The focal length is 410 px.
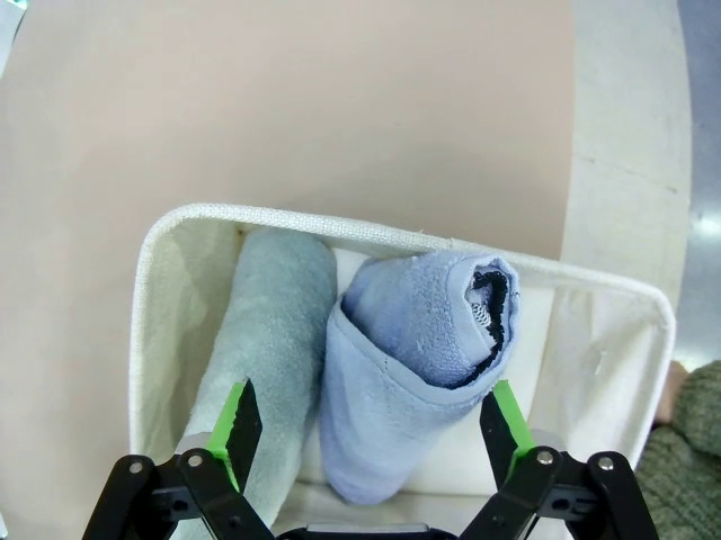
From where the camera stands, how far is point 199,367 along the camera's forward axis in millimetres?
242

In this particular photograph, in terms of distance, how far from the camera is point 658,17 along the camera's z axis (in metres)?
1.119

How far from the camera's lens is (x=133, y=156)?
0.982ft

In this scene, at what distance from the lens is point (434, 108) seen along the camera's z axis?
300 mm

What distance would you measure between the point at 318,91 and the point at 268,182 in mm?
83

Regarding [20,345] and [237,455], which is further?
[20,345]

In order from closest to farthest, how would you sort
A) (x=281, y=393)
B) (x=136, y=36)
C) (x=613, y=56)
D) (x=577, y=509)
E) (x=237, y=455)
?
(x=577, y=509) → (x=237, y=455) → (x=281, y=393) → (x=136, y=36) → (x=613, y=56)

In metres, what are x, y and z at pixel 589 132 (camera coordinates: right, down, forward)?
(0.755, -0.493, 1.149)

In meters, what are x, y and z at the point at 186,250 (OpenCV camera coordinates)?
(-0.090, -0.016, 0.199)

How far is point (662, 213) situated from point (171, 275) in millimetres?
1556

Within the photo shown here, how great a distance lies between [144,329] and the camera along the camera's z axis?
0.575ft

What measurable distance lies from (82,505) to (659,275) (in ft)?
5.418

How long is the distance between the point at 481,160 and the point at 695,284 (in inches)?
59.25

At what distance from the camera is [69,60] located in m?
0.289

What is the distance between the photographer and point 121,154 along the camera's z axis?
299mm

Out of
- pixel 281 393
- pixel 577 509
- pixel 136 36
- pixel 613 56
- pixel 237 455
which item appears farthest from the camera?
pixel 613 56

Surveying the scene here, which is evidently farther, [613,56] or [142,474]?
[613,56]

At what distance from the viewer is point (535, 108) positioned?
0.987 ft

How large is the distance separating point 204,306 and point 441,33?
28.2 cm

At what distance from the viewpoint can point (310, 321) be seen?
0.243 meters

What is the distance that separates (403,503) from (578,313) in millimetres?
207

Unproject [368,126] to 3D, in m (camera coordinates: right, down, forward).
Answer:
(0.006, -0.119, 0.301)

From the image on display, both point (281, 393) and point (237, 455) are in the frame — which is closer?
point (237, 455)
